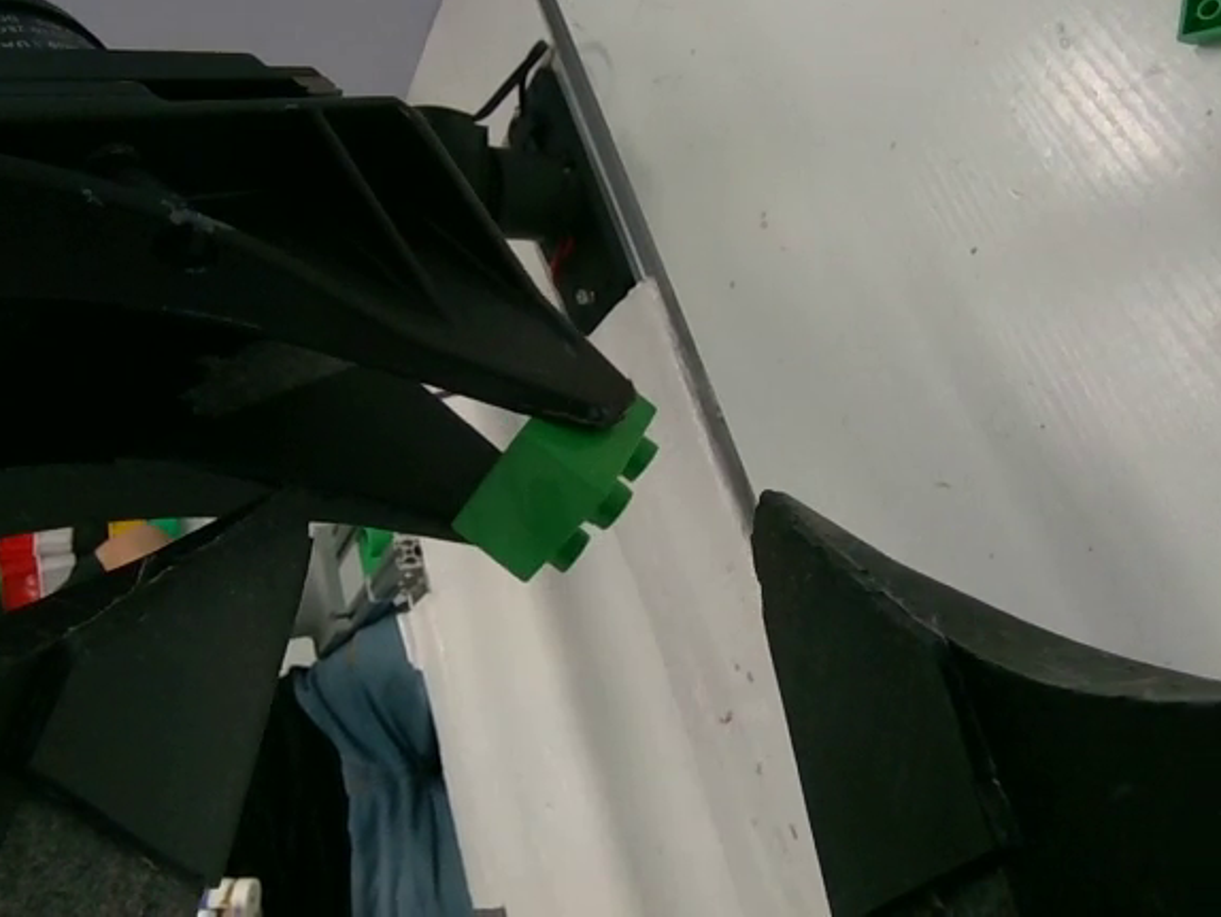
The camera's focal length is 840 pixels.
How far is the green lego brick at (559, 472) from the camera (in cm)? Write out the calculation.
Physical size ≈ 2.3 cm
Opposite edges: (515, 439), (618, 515)
Size in the image = sqrt((618 - 515)^2 + (515 - 439)^2) = 128 px
Depth = focal length * physical size / size in the image = 840 * 2.3 / 128 = 15.1 cm
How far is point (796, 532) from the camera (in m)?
0.119
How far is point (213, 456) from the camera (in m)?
0.157
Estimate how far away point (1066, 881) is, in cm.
6.0
